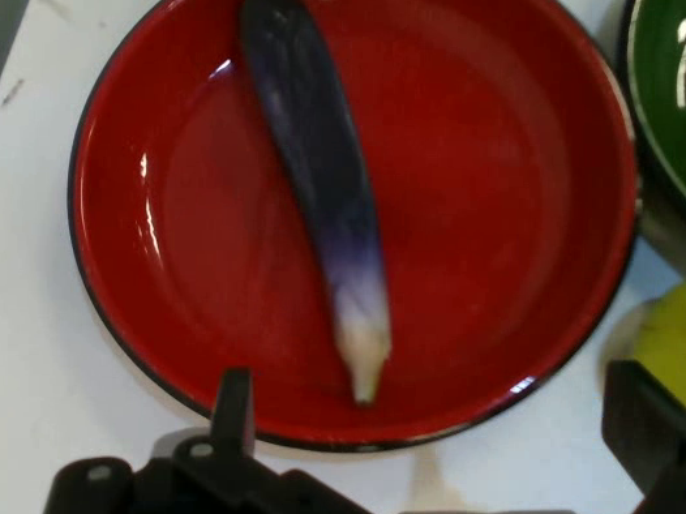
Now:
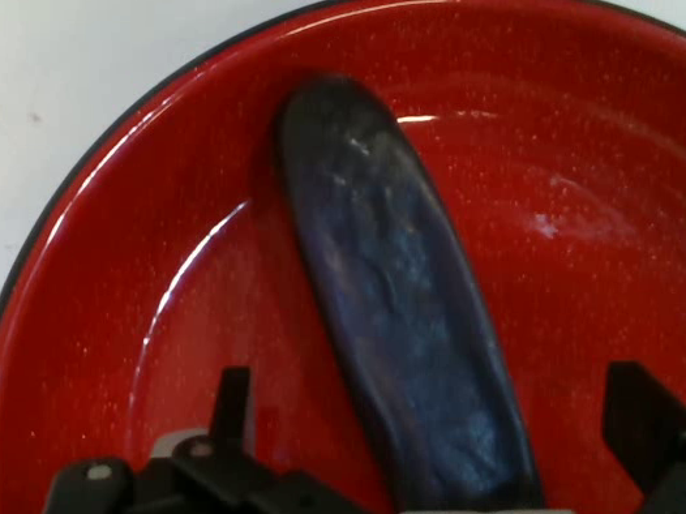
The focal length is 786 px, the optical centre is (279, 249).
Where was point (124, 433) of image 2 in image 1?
[154, 194]
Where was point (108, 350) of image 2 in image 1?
[145, 148]
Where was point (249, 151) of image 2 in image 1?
[228, 34]
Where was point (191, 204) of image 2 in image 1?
[193, 65]
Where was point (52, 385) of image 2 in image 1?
[113, 161]
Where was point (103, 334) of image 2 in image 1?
[142, 138]
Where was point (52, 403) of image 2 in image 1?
[113, 171]
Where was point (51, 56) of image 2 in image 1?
out of view
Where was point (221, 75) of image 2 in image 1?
out of view
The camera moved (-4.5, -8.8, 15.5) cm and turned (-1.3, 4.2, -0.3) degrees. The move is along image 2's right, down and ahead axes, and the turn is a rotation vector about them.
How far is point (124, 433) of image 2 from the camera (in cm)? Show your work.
In image 1: (154, 194)
Lens distortion: small
With the camera's turn undone = (154, 194) rotated by (1.3, -4.2, 0.3) degrees = (94, 174)
Disparity in y = 174 - 433 = -259 px
Pixels from centre = 174 - 249 = -75 px
Depth = (focal length * move down - pixels from centre * move ahead) / disparity = (786 * (-8.8) - (-75) * 15.5) / (-259) = (-6916.8 - (-1162.5)) / (-259) = -5754.3 / (-259) = 22.2 cm
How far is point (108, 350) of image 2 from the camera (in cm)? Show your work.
In image 1: (145, 148)
Lens distortion: small
With the camera's turn undone = (145, 148) rotated by (1.3, -4.2, 0.3) degrees = (85, 127)
Disparity in y = 127 - 350 = -223 px
Pixels from centre = 127 - 249 = -122 px
Depth = (focal length * move down - pixels from centre * move ahead) / disparity = (786 * (-8.8) - (-122) * 15.5) / (-223) = (-6916.8 - (-1891)) / (-223) = -5025.8 / (-223) = 22.5 cm
